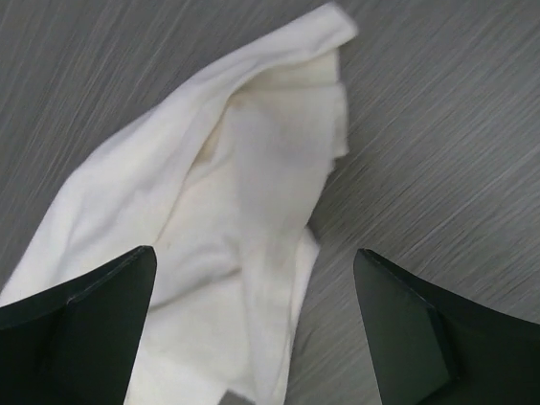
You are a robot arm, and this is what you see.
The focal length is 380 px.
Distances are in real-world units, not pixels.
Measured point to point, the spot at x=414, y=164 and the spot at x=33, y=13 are 12.1 inches apart.
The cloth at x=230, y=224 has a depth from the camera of 11.0 inches.
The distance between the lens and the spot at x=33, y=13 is 11.5 inches.
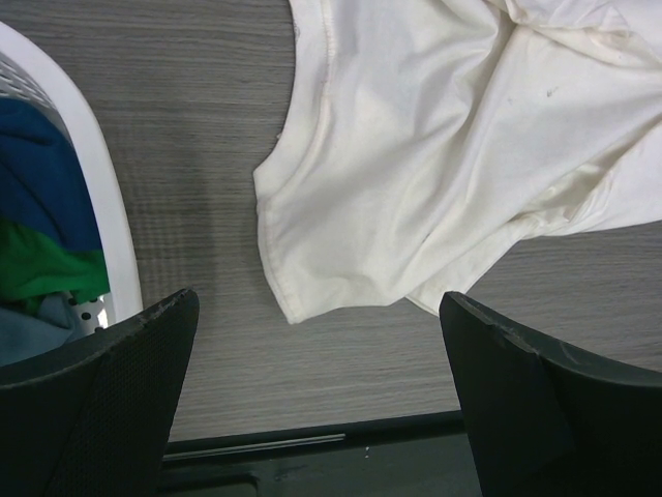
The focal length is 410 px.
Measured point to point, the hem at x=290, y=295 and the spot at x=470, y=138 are 6.8 inches apart.
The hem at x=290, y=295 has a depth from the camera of 10.3 inches.
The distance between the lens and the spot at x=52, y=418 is 2.7 inches.
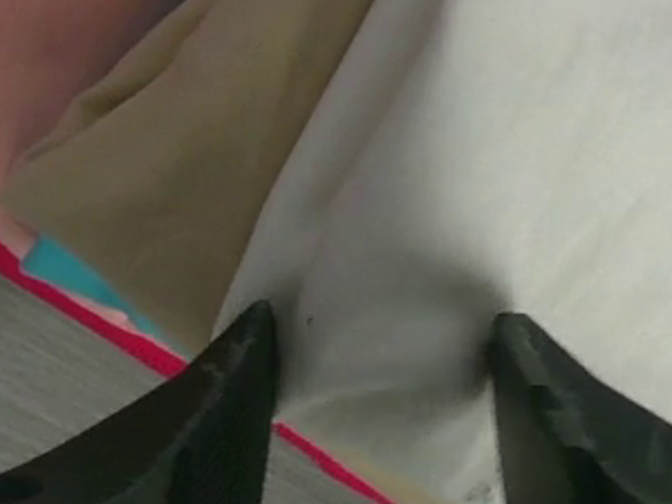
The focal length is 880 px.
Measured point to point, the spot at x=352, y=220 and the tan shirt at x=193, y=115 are 1.3 inches apart.
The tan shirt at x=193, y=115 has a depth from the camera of 5.7 inches.
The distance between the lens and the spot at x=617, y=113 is 5.6 inches.
